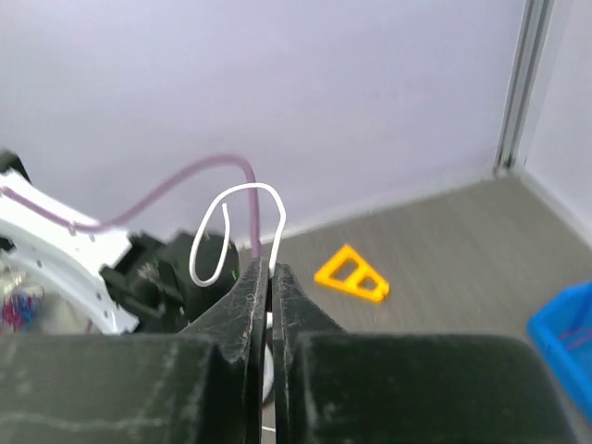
camera range to the spot at (x=484, y=269) (inches) = 28
viewer distance to the spot at (x=472, y=35) (inches) = 28
camera range to the spot at (x=413, y=97) (inches) = 31
depth reading for the spot at (x=553, y=273) (inches) = 27
the spot at (x=589, y=116) distance from lens (inches) = 26
camera depth of the spot at (x=548, y=241) (inches) = 28
the spot at (x=198, y=137) distance from lens (inches) = 30
